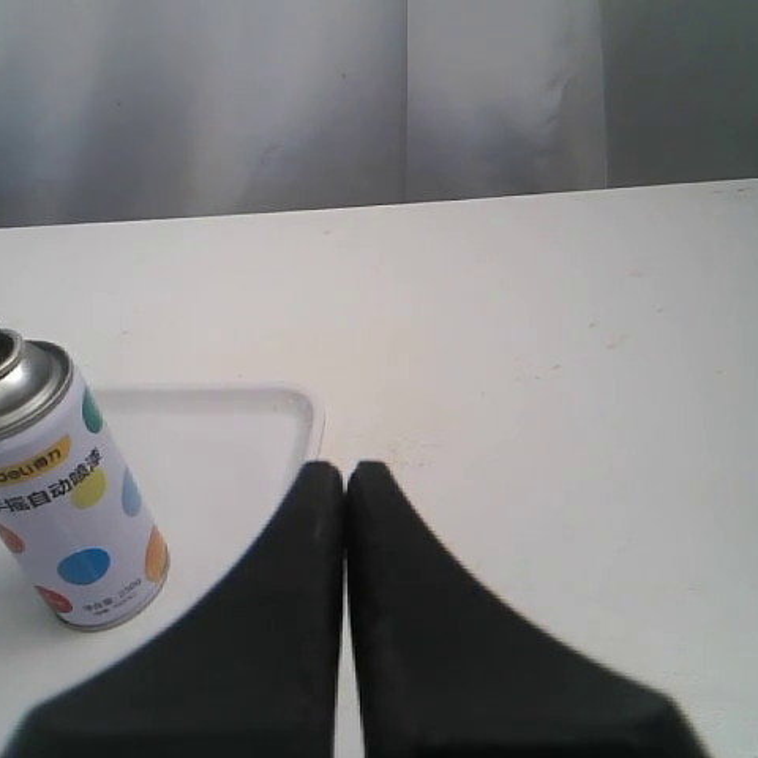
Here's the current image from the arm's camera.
Q: The can @ (13, 419) is how far from the camera?
Options: 604 millimeters | 296 millimeters
A: 296 millimeters
Q: Is the gripper more to the left than the can @ (13, 419) is?
Options: No | Yes
A: No
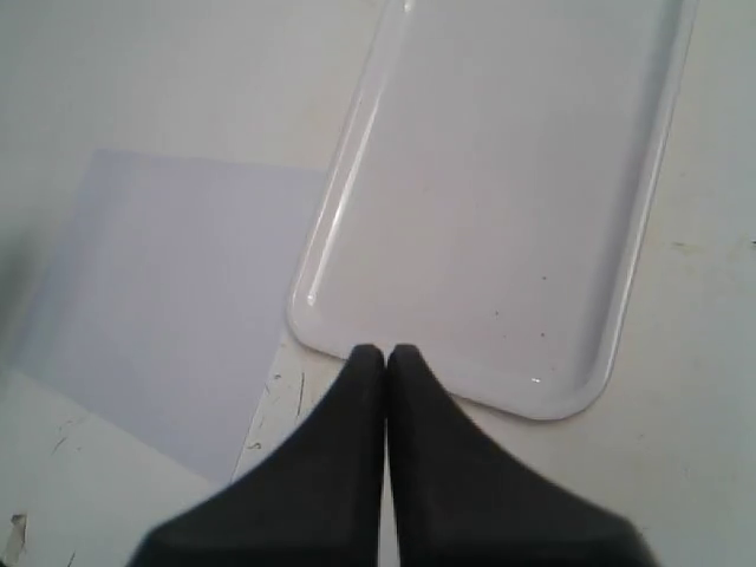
Q: The paper @ (154, 325) is how far from the camera?
Options: 206 millimeters | 429 millimeters
A: 429 millimeters
Q: Is the gripper more to the left than the tray @ (476, 236) is?
Options: Yes | No
A: Yes
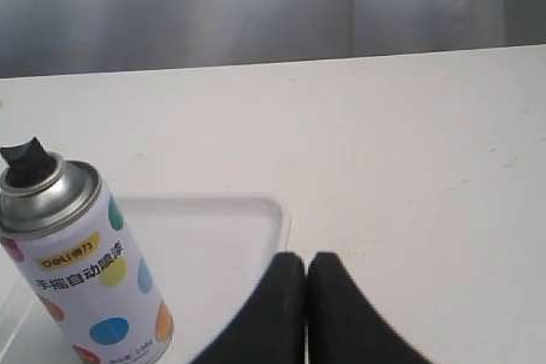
Q: The can @ (56, 219) is how far from the camera?
Options: 68 millimeters | 296 millimeters | 142 millimeters | 33 millimeters
A: 296 millimeters
Q: Is the gripper more to the left than the can @ (56, 219) is?
Options: No | Yes
A: No
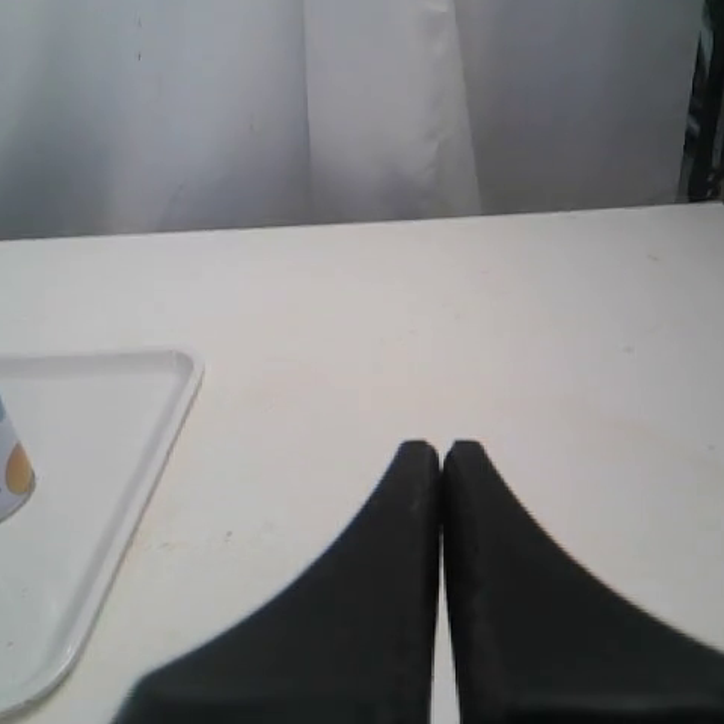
Q: The tray @ (97, 418) is how far from the camera?
Options: 282 millimeters | 177 millimeters | 451 millimeters | 720 millimeters
A: 451 millimeters
Q: Is the gripper more to the left than the tray @ (97, 418) is?
Options: Yes | No
A: No
